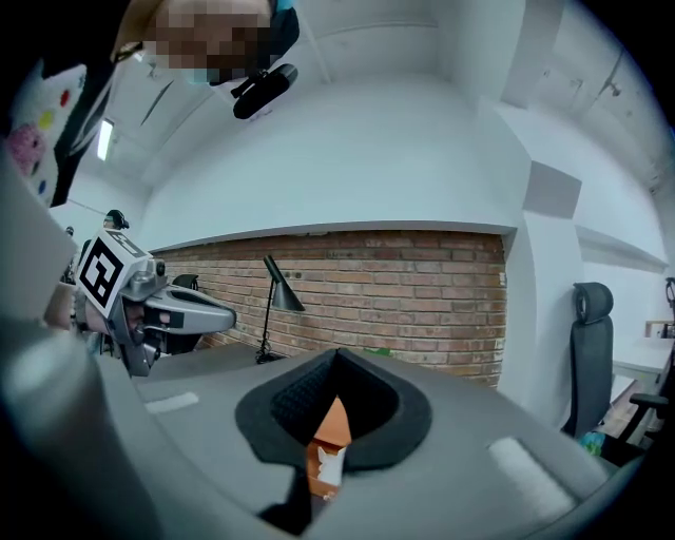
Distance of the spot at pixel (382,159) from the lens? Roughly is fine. 27 inches
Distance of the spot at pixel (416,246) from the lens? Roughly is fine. 28 inches
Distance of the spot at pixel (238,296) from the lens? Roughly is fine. 38 inches
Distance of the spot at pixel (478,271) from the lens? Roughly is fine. 24 inches
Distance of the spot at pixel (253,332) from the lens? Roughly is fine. 35 inches
